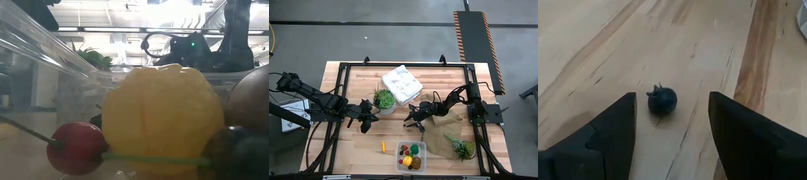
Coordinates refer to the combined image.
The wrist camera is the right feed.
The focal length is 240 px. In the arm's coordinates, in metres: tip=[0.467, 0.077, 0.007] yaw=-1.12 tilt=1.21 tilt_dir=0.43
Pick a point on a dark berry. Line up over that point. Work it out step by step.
Dark berry: pixel (662, 101)
Going straight down, the gripper lands at: (674, 115)
Offset right in the image ≈ -0.006 m
Offset up in the image ≈ 0.004 m
Image right, in the arm's axes = (cos(yaw), sin(yaw)) = (cos(-1.12), sin(-1.12)) = (0.436, -0.900)
Image up, in the arm's axes = (-sin(yaw), cos(yaw)) = (0.900, 0.436)
Move = offset right × image right + offset up × image up = -0.006 × (0.436, -0.900) + 0.004 × (0.900, 0.436) = (0.001, 0.007) m
Target = tip + move = (0.467, 0.077) + (0.001, 0.007) = (0.468, 0.084) m
Length of the move = √(0.001² + 0.007²) = 0.007 m
Lined up before moving (within 0.02 m)? 0.007 < 0.02, so yes
